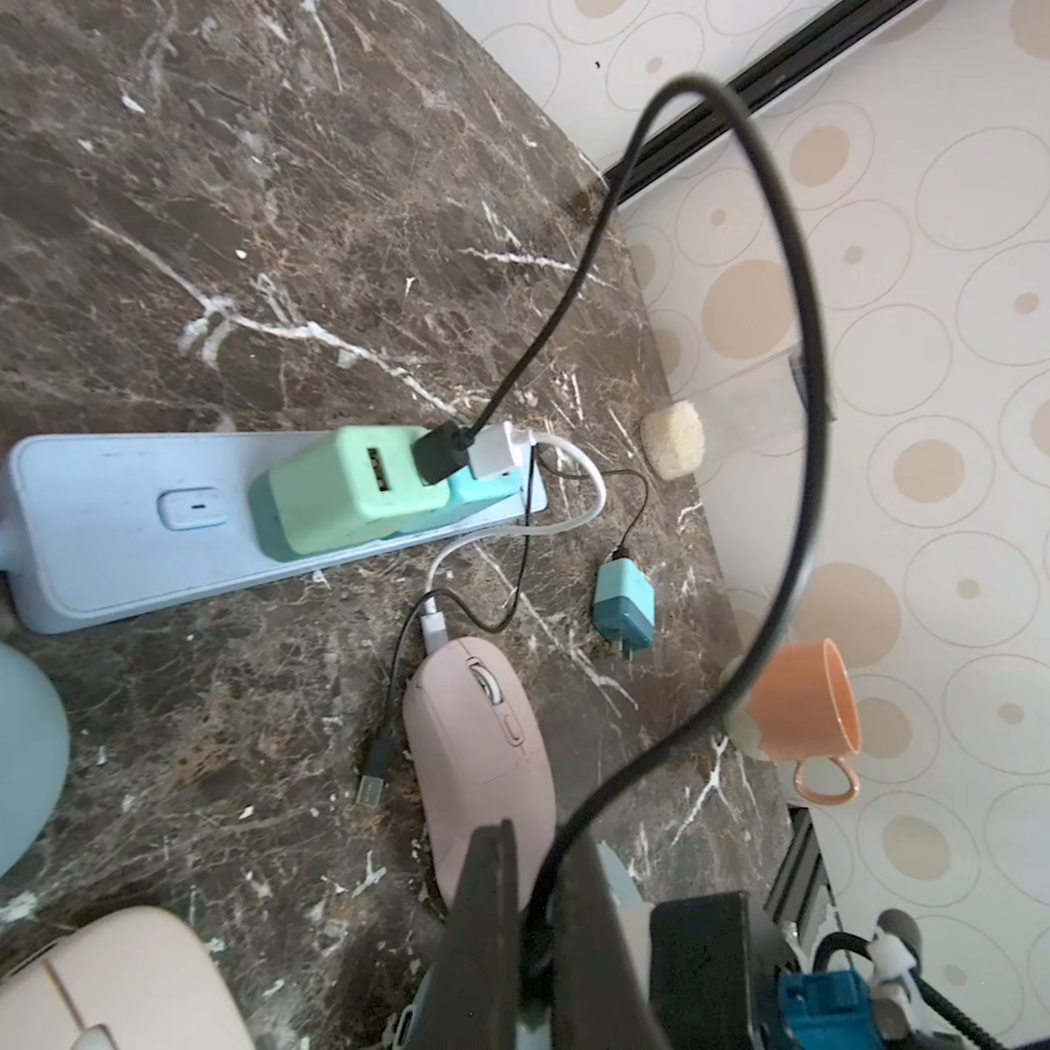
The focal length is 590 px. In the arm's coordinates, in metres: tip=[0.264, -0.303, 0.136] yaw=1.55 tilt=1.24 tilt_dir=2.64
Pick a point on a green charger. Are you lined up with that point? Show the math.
Green charger: at (350, 490)
Where the gripper would land if lowered straight down: (162, 872)
Offset right in the image ≈ -0.009 m, ignoring height (the point only appears right of the landing spot because of the viewpoint)
Offset up in the image ≈ 0.082 m
Image right, in the arm's axes = (cos(yaw), sin(yaw)) = (cos(1.55), sin(1.55)) = (0.021, 1.000)
Image up, in the arm's axes = (-sin(yaw), cos(yaw)) = (-1.000, 0.021)
Move = offset right × image right + offset up × image up = -0.009 × (0.021, 1.000) + 0.082 × (-1.000, 0.021) = (-0.082, -0.007) m
Target = tip + move = (0.264, -0.303) + (-0.082, -0.007) = (0.182, -0.310) m
Distance to move = √((-0.082)² + (-0.007)²) = 0.082 m
Lined up (within 0.02 m)? 0.082 ≥ 0.02, so no
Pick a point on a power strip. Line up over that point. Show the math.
Power strip: at (101, 518)
Where the gripper would land if lowered straight down: (162, 872)
Offset right in the image ≈ -0.050 m
Offset up in the image ≈ 0.072 m
Image right, in the arm's axes = (cos(yaw), sin(yaw)) = (cos(1.55), sin(1.55)) = (0.021, 1.000)
Image up, in the arm's axes = (-sin(yaw), cos(yaw)) = (-1.000, 0.021)
Move = offset right × image right + offset up × image up = -0.050 × (0.021, 1.000) + 0.072 × (-1.000, 0.021) = (-0.073, -0.048) m
Target = tip + move = (0.264, -0.303) + (-0.073, -0.048) = (0.191, -0.351) m
Distance to move = √((-0.073)² + (-0.048)²) = 0.087 m
Lined up to begin with (within 0.02 m)? 0.087 ≥ 0.02, so no
